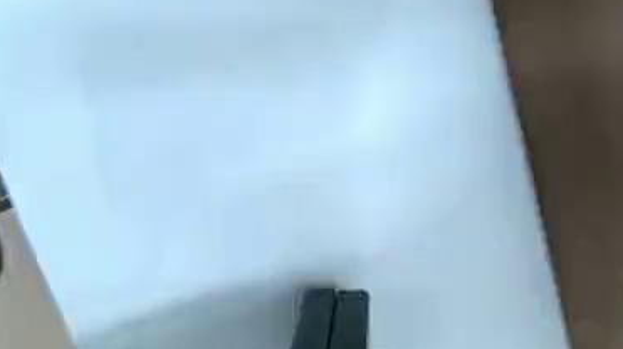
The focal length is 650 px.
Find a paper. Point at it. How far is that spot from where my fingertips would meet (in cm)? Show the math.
Where the fingertips would meet: at (339, 317), depth ≈ 15.6 cm
Paper: at (235, 86), depth ≈ 14.7 cm
Forward = object depth - fingertip depth = 14.7 - 15.6 = -0.9 cm
Right of the fingertips ≈ -2.3 cm
Down from the fingertips ≈ -5.5 cm
Straight-line distance = √(forward² + right² + down²) = √((-0.9)² + (-2.3)² + (-5.5)²) = 6.0 cm
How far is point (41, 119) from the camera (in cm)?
14.1
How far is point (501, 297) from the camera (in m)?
0.20
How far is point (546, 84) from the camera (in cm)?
21.0
